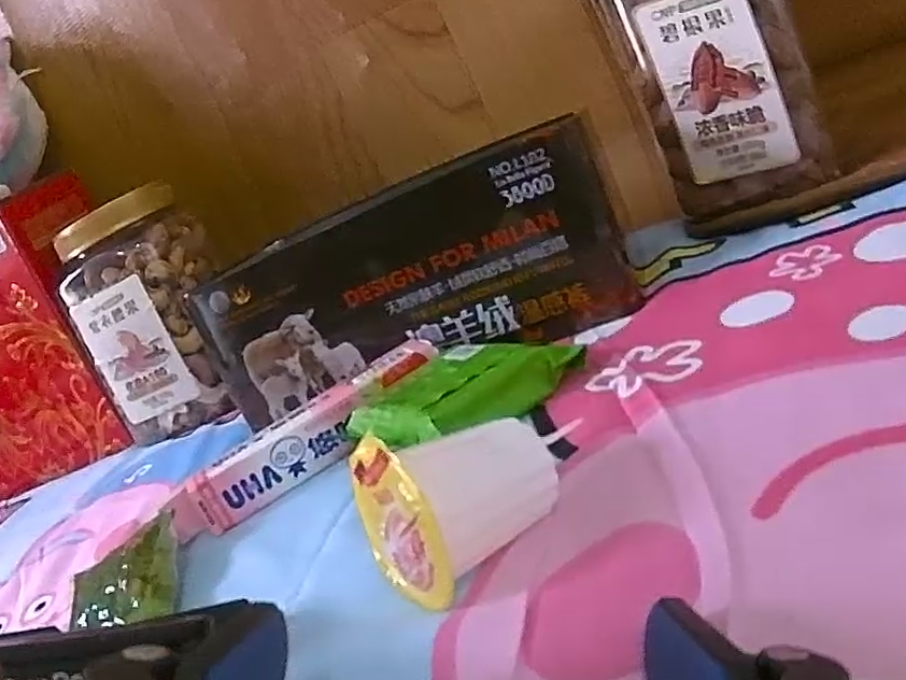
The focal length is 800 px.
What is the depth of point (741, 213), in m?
0.367
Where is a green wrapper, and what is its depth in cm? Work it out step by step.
Location: (480, 384)
Edges: (349, 420), (584, 356)
Apparent size = √((584 - 349)² + (420 - 356)²) = 244 px
Physical size ≈ 9.2 cm
Distance = focal length · physical size / apparent size = 800 · 9.2 / 244 = 30.2 cm
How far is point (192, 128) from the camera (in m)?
0.546
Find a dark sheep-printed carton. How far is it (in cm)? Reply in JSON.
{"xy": [497, 243], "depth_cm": 32.6}
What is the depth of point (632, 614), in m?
0.170
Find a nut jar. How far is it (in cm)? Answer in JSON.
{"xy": [695, 11], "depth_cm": 33.9}
